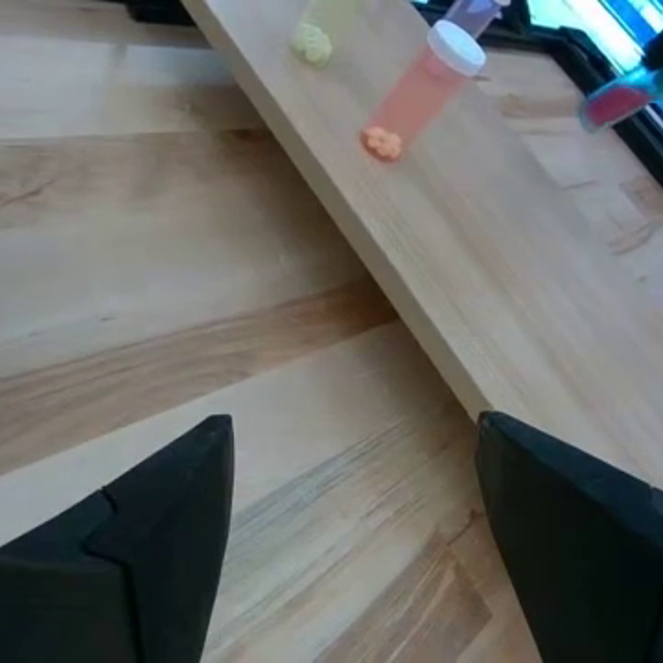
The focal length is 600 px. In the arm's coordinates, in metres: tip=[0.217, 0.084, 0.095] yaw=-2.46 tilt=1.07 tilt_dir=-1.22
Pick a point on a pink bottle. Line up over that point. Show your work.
Pink bottle: at (452, 58)
Where the gripper would land: (152, 576)
Offset right in the image ≈ 0.064 m
Offset up in the image ≈ 0.193 m
Image right, in the arm's axes = (cos(yaw), sin(yaw)) = (cos(-2.46), sin(-2.46)) = (-0.777, -0.630)
Image up, in the arm's axes = (-sin(yaw), cos(yaw)) = (0.630, -0.777)
Move = offset right · image right + offset up · image up = 0.064 · (-0.777, -0.630) + 0.193 · (0.630, -0.777) = (0.072, -0.190) m
Goal = tip + move = (0.217, 0.084) + (0.072, -0.190) = (0.289, -0.106) m
Distance to move = √(0.072² + (-0.190)²) = 0.203 m
Lined up to begin with (within 0.02 m)? 0.203 ≥ 0.02, so no
